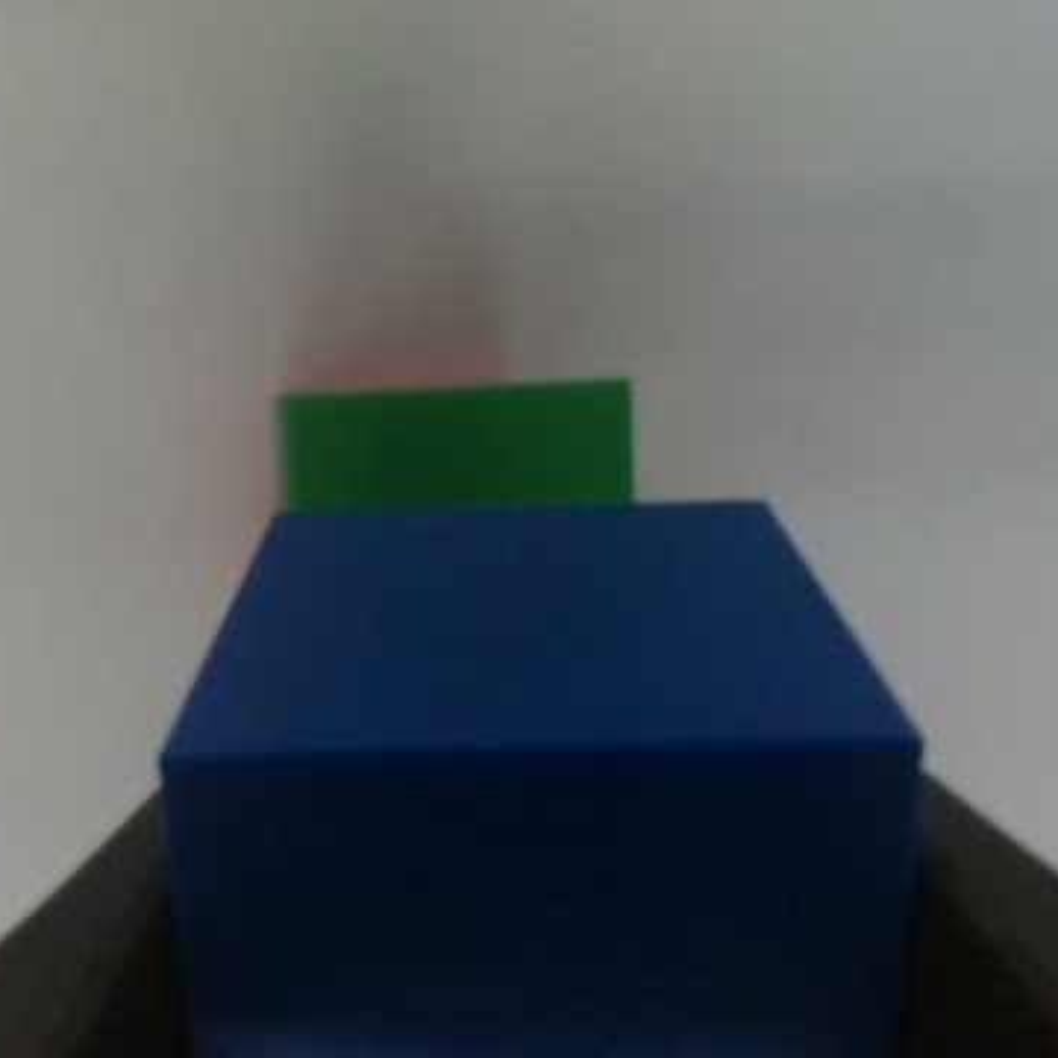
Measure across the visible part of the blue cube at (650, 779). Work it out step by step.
True size ≈ 5.5 cm
Edges: (163, 781), (918, 778)
Apparent size = √((918 - 163)² + (781 - 778)²) = 755 px
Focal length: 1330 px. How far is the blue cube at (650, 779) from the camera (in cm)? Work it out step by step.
Depth = focal length · true size / apparent size = 1330 · 5.5 / 755 = 9.7 cm
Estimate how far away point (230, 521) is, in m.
0.278
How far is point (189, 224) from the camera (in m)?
0.268
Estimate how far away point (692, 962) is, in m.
0.100
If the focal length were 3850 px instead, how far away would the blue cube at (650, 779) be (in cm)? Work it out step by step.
Depth = focal length · true size / apparent size = 3850 · 5.5 / 755 = 28.0 cm
